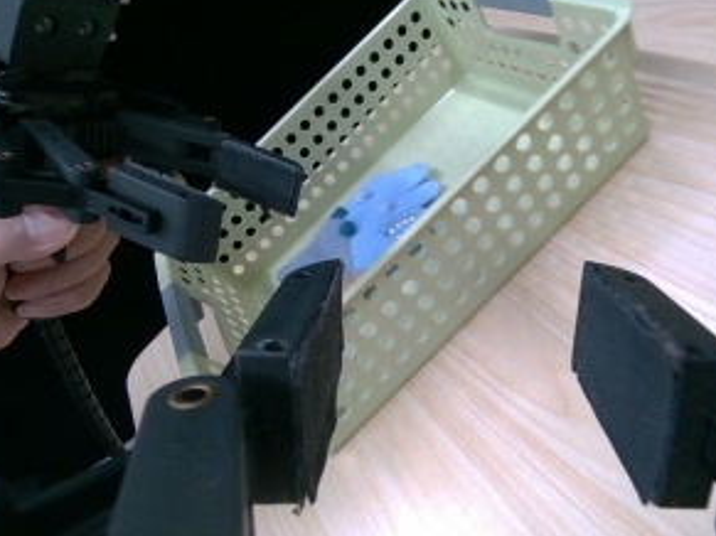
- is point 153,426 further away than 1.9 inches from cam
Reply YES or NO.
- YES
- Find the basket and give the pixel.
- 525,124
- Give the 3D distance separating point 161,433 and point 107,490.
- ~0.4 inches
